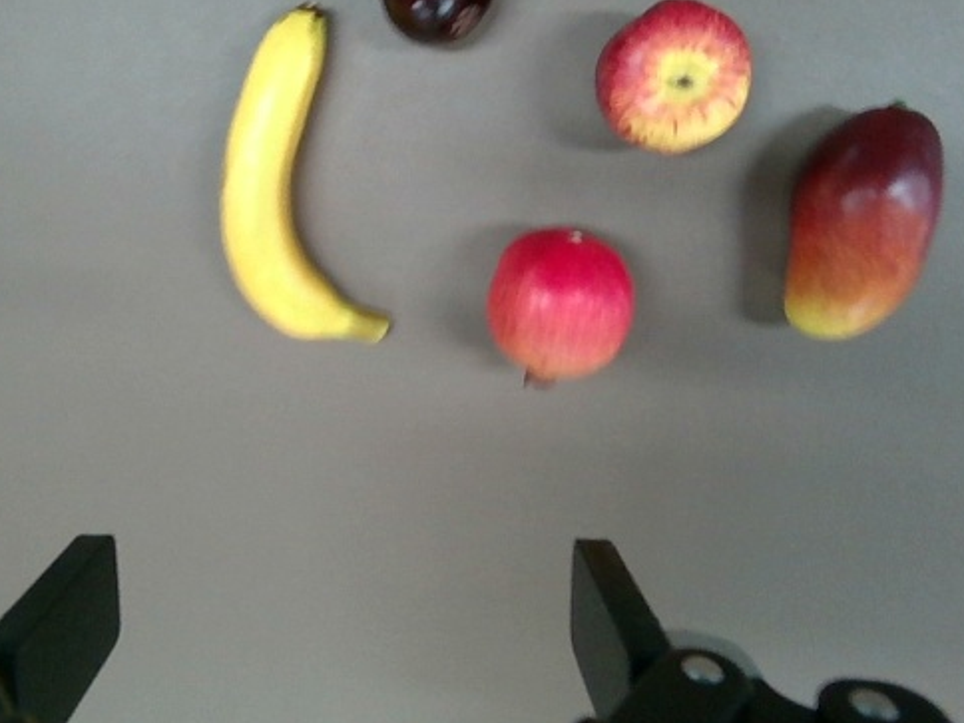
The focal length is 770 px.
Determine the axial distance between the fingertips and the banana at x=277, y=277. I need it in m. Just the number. 0.278
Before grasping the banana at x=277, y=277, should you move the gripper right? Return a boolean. false
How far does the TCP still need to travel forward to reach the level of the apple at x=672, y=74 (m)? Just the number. 0.213
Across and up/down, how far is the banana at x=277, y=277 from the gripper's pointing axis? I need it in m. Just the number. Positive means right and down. (-0.055, -0.044)
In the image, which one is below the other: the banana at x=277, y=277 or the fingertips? the fingertips
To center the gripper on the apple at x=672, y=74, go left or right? right
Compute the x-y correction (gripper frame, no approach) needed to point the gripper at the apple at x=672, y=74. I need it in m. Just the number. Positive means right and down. (0.142, -0.145)
